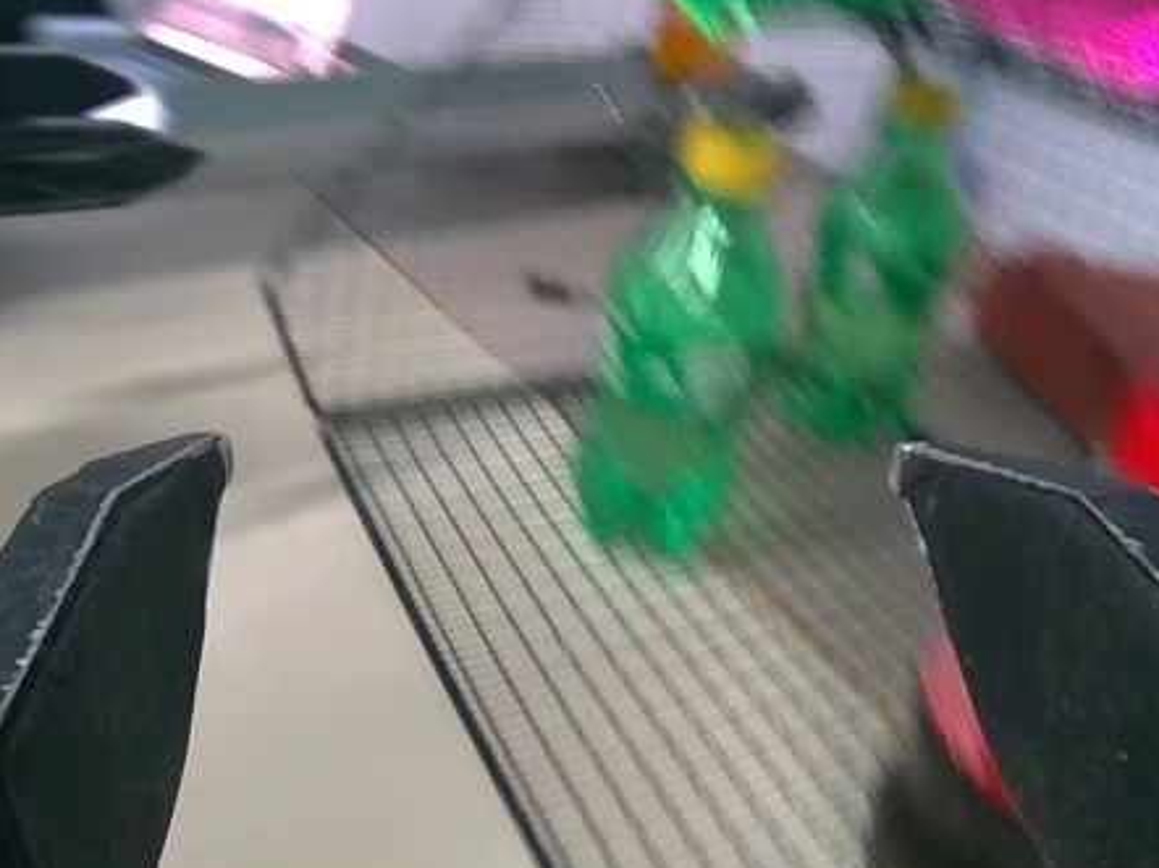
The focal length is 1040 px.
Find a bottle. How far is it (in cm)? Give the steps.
Pixel: (693, 315)
Opposite edges: (606, 318), (771, 350)
Size in the image = √((771 - 606)² + (350 - 318)²) = 168 px
Actual size ≈ 5.3 cm
Distance from the camera = focal length × actual size / size in the image = 1040 × 5.3 / 168 = 32.8 cm
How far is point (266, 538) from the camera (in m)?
0.354
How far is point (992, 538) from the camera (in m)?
0.087
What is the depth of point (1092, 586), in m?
0.074
